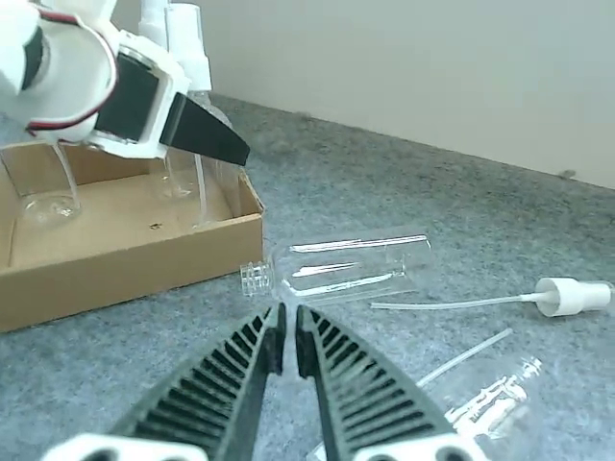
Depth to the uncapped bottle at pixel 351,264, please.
~29.1 cm

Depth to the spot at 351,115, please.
~45.9 cm

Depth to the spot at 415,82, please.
~41.2 cm

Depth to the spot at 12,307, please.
~22.5 cm

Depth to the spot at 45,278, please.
~22.2 cm

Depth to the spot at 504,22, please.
~35.4 cm

